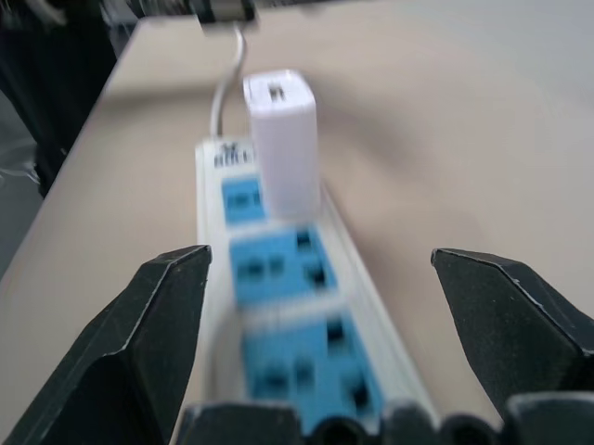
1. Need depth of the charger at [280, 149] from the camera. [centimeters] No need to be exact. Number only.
13
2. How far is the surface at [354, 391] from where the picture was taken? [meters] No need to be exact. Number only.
0.10
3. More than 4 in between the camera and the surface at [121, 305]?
no
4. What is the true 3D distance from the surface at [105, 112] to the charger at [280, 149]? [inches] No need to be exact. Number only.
10
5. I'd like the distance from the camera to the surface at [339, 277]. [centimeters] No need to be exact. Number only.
13
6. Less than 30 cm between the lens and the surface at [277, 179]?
yes
